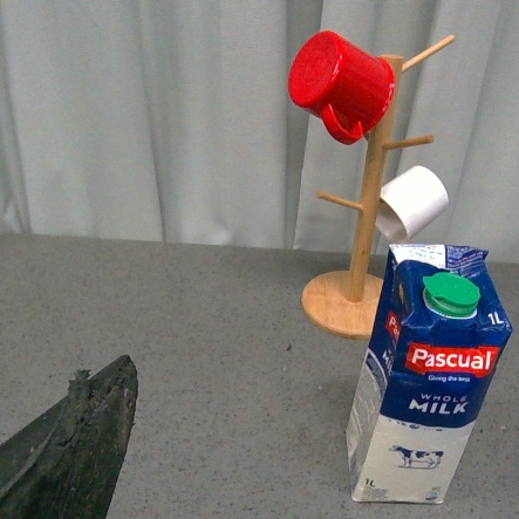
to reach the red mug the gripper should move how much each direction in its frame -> right by 41 millimetres / up by 19 millimetres / forward by 343 millimetres
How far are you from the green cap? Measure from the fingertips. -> roughly 192 millimetres
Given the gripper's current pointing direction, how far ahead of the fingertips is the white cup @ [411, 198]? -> roughly 409 millimetres
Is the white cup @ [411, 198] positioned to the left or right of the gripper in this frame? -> right
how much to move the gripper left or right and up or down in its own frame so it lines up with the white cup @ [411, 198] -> right by 129 millimetres / down by 103 millimetres
